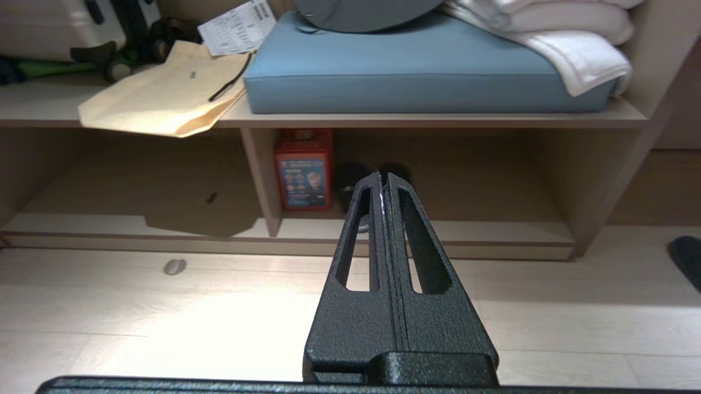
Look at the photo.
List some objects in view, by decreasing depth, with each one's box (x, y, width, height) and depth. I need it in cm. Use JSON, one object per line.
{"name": "black slipper", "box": [333, 162, 41, 51], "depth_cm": 108.7}
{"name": "wooden shelf unit", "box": [0, 0, 701, 260], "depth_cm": 106.8}
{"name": "dark gray round object", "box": [164, 259, 23, 17], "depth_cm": 97.6}
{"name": "red box", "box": [275, 129, 58, 81], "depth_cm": 91.0}
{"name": "brown paper envelope", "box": [78, 41, 171, 96], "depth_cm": 77.5}
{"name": "suitcase", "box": [0, 0, 160, 69], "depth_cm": 77.4}
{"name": "white towel", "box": [448, 0, 186, 45], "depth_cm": 71.3}
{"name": "blue cushion", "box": [244, 12, 372, 101], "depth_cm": 68.4}
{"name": "white towel", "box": [439, 3, 193, 94], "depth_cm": 64.7}

